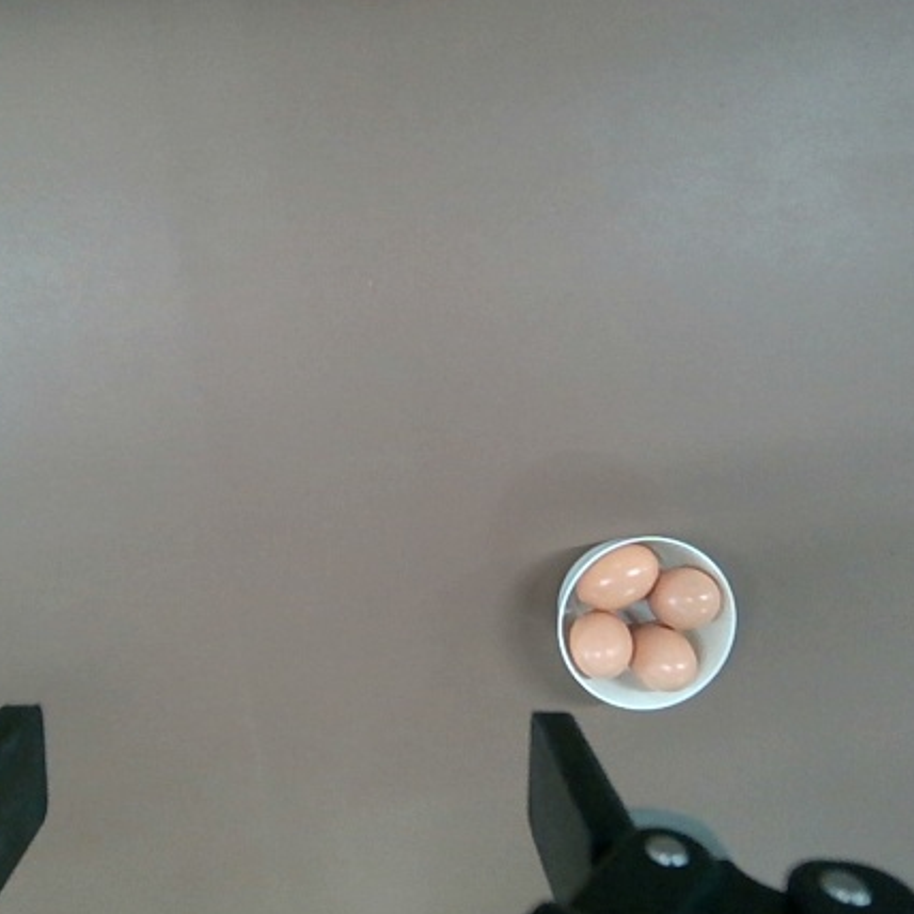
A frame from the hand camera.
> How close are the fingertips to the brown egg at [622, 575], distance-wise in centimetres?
42.4 centimeters
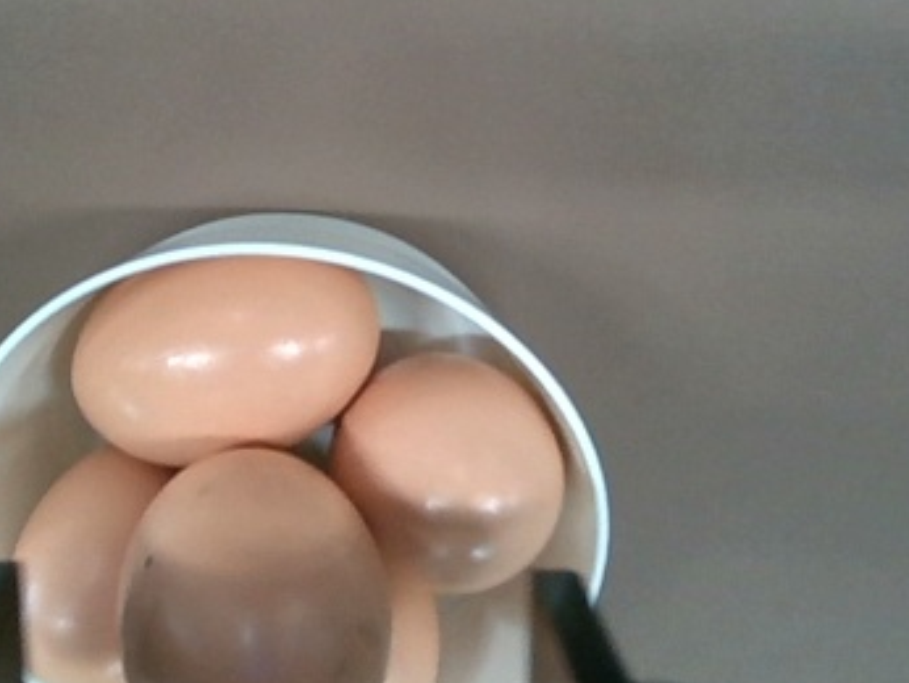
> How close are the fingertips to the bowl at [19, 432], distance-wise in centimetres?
6.4 centimeters
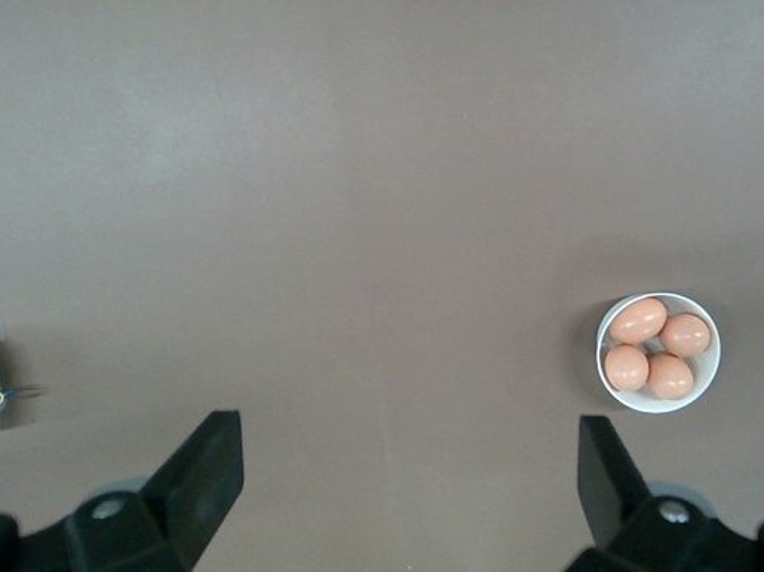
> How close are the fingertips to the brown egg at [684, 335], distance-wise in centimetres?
44.1 centimeters
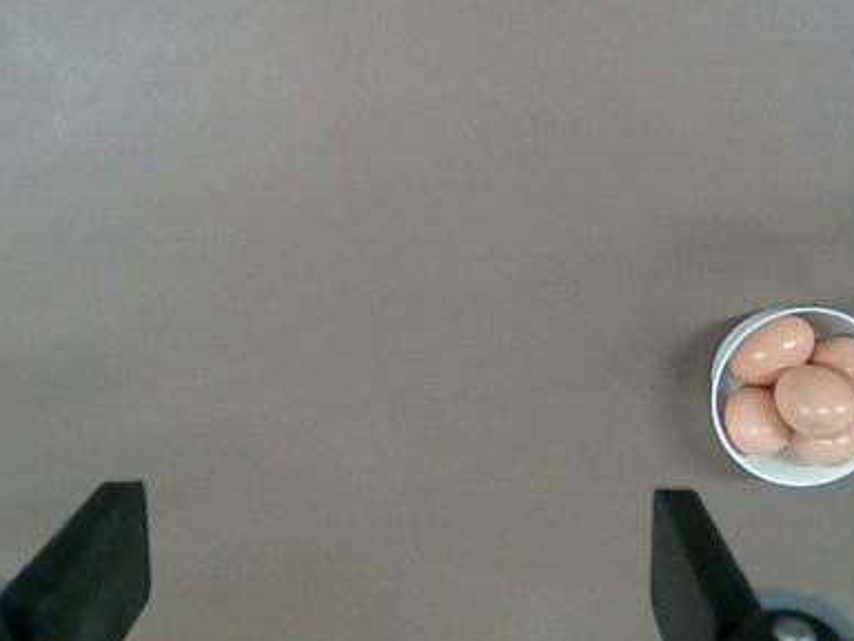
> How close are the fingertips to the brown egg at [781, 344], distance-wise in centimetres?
43.6 centimeters
